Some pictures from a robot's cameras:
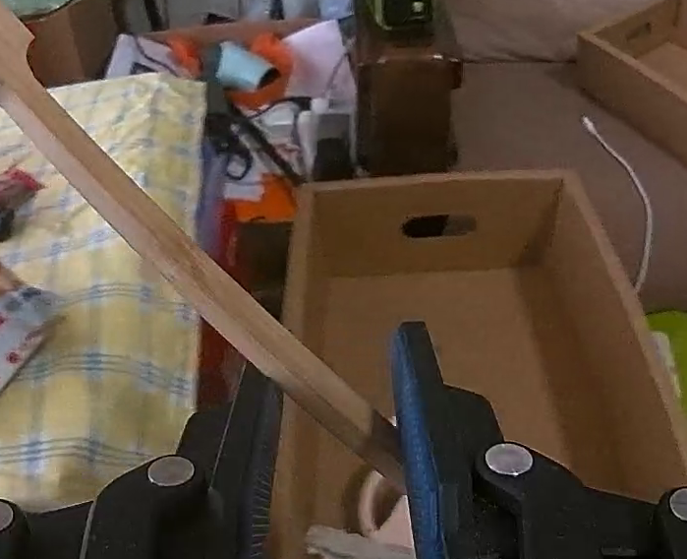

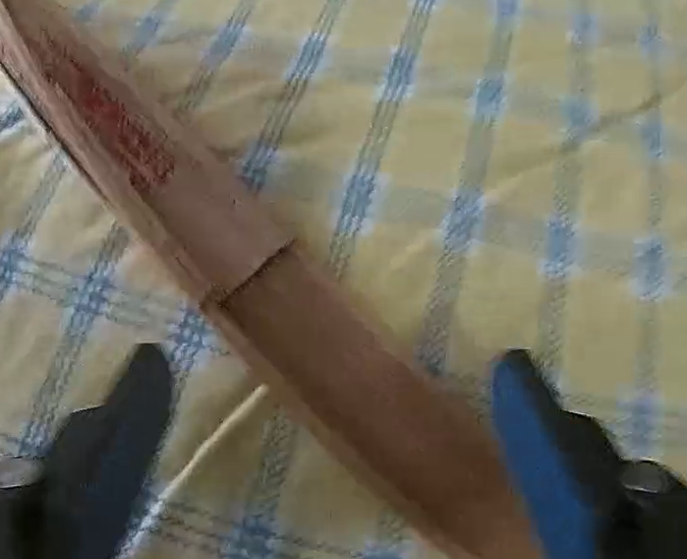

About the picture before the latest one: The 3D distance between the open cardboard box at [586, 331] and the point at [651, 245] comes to 19.3 cm.
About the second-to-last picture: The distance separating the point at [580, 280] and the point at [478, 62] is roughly 48.2 cm.
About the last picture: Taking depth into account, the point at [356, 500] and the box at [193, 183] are 7.9 cm apart.
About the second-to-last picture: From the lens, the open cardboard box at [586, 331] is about 45.2 cm away.
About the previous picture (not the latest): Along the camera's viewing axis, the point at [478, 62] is 82.6 cm out.
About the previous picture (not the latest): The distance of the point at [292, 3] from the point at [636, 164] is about 83.1 cm.
